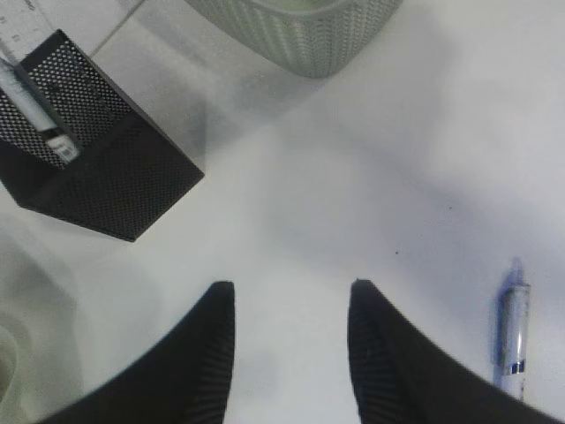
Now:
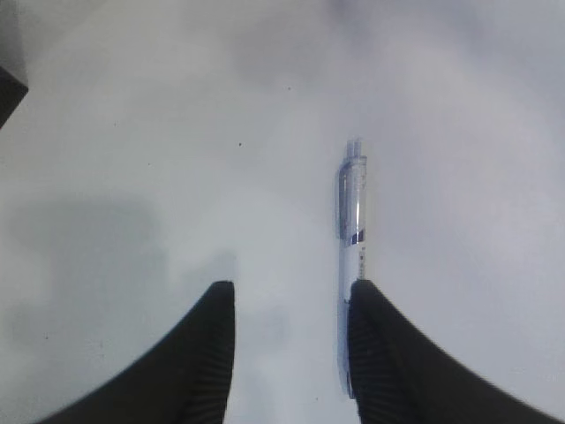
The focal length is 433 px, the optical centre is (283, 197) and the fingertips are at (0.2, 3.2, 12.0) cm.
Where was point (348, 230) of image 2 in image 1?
[507, 358]
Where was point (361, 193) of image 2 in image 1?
[524, 321]
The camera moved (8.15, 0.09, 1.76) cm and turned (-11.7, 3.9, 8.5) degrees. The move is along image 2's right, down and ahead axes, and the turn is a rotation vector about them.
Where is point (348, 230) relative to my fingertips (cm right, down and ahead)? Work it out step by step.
In image 1: (507, 358)
Lens distortion: small
Corrected for the turn = (507, 358) rotated by (11.7, -3.9, -8.5) degrees = (475, 231)
Parallax in x = 475 − 348 = 127 px
Pixels from centre = 475 − 283 = 192 px
Depth = (focal length × move right − pixels from centre × move ahead) ÷ parallax = (433 × 8.15 − 192 × 1.76) ÷ 127 = (3528.95 − 337.92) ÷ 127 = 3191.03 ÷ 127 = 25.1 cm
Right of the camera = (x − centre x) × depth ÷ focal length = (348 − 283) × 25.1 ÷ 433 = 3.8 cm
Down from the camera = (y − centre y) × depth ÷ focal length = (230 − 197) × 25.1 ÷ 433 = 1.9 cm
Offset = (right, down, depth) − fingertips = (3.8, 1.9, 25.1) − (0.2, 3.2, 12.0) = (3.6, -1.3, 13.1) cm
Between the fingers? no
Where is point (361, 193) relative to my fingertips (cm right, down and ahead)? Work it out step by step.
In image 1: (524, 321)
Lens distortion: small
Corrected for the turn = (524, 321) rotated by (11.7, -3.9, -8.5) degrees = (489, 195)
Parallax in x = 489 − 361 = 128 px
Pixels from centre = 489 − 283 = 206 px
Depth = (focal length × move right − pixels from centre × move ahead) ÷ parallax = (433 × 8.15 − 206 × 1.76) ÷ 128 = (3528.95 − 362.56) ÷ 128 = 3166.39 ÷ 128 = 24.7 cm
Right of the camera = (x − centre x) × depth ÷ focal length = (361 − 283) × 24.7 ÷ 433 = 4.4 cm
Down from the camera = (y − centre y) × depth ÷ focal length = (193 − 197) × 24.7 ÷ 433 = -0.2 cm
Offset = (right, down, depth) − fingertips = (4.4, -0.2, 24.7) − (0.2, 3.2, 12.0) = (4.2, -3.4, 12.7) cm
Between the fingers? no
